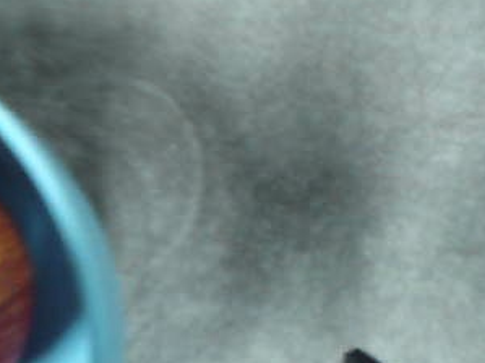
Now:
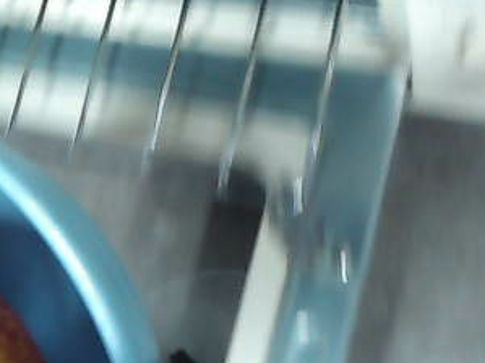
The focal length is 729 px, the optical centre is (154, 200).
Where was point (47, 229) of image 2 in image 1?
moved
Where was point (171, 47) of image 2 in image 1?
out of view
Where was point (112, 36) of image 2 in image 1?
out of view
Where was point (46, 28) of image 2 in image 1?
out of view
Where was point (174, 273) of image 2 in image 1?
out of view
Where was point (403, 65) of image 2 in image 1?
out of view
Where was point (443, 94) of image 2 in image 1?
out of view
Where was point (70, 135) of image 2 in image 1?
out of view
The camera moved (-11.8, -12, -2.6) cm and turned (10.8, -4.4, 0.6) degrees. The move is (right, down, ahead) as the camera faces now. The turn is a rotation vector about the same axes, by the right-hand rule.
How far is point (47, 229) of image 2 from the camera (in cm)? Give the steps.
Same point in image 1: it moved, so can't triangulate
Depth by eye ≈ 8.5 cm
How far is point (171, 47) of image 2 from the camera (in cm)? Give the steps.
Same point in image 1: out of view, so can't triangulate
Depth by eye ≈ 28.3 cm
